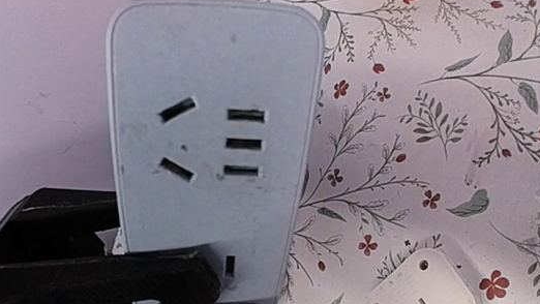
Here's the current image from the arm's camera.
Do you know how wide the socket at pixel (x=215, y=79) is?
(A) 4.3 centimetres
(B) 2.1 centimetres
A
